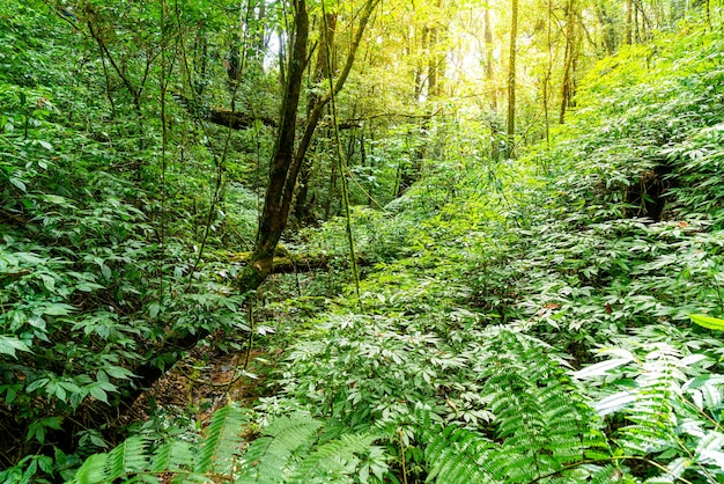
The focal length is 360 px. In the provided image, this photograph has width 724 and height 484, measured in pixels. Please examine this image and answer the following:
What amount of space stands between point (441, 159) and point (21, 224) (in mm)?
7409

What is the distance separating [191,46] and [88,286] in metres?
4.93

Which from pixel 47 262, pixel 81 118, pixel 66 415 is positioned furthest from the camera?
pixel 81 118

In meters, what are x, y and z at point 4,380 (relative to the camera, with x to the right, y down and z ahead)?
(-2.10, 0.81, 2.13)

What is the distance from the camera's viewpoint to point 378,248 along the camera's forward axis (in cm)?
586

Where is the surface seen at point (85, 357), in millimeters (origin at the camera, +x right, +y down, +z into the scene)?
(-1751, 727, 2293)

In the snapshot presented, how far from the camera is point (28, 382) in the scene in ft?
6.87

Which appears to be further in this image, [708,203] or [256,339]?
[256,339]

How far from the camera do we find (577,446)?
117 cm

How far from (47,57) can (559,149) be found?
6.82m

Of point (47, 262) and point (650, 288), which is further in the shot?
point (650, 288)

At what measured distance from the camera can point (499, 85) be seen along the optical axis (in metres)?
11.5

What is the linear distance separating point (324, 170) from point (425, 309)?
5.47 metres

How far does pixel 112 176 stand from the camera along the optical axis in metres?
3.02

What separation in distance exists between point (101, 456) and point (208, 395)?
3.12 metres

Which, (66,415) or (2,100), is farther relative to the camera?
(2,100)

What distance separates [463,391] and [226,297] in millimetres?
1985

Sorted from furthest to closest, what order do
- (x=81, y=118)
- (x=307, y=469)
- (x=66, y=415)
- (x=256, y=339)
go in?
(x=256, y=339), (x=81, y=118), (x=66, y=415), (x=307, y=469)

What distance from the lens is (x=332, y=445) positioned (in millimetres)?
1216

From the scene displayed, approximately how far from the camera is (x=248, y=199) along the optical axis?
7551 millimetres

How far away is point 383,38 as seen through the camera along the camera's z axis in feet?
34.2

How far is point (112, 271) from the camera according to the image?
2.64 m

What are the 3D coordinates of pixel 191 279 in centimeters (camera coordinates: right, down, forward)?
(-139, 31, 295)
